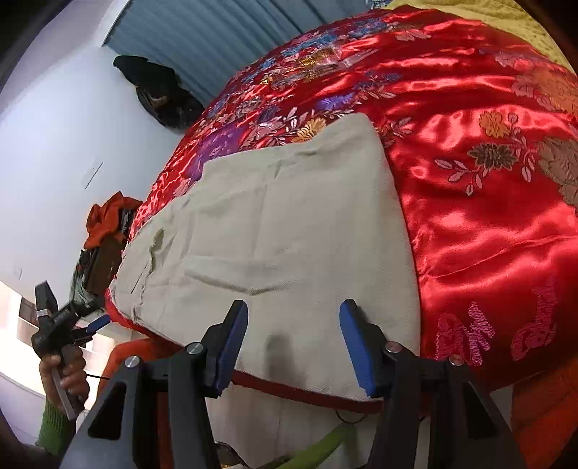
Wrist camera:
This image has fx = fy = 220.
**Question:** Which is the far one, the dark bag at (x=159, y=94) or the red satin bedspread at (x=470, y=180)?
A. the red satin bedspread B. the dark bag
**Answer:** B

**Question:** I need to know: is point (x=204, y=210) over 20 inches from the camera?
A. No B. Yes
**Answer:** A

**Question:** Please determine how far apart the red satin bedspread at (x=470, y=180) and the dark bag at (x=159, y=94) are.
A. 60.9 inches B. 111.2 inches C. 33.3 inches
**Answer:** B

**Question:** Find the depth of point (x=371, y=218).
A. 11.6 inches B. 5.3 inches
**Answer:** B

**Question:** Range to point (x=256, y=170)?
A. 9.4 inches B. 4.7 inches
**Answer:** A

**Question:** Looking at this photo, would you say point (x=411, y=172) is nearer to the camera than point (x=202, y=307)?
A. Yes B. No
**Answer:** A

